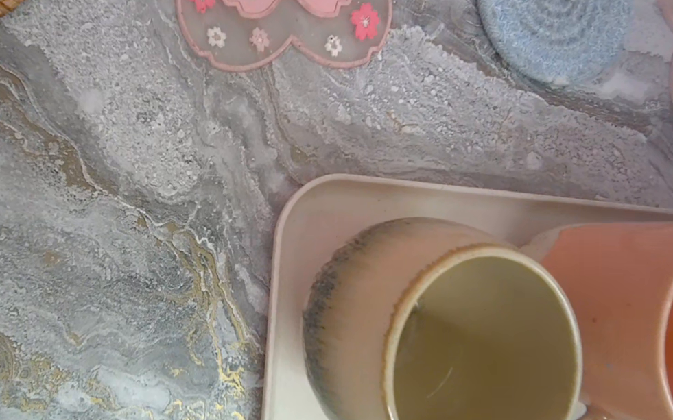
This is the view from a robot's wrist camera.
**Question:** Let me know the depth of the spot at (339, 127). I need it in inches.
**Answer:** 10.4 inches.

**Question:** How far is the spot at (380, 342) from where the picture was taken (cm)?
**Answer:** 17.0 centimeters.

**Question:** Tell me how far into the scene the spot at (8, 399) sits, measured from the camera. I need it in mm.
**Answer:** 190 millimeters.

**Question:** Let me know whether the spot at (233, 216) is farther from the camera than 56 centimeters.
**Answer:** No.

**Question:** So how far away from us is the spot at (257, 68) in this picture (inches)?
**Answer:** 9.7 inches.

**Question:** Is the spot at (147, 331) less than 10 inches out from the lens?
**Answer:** Yes.

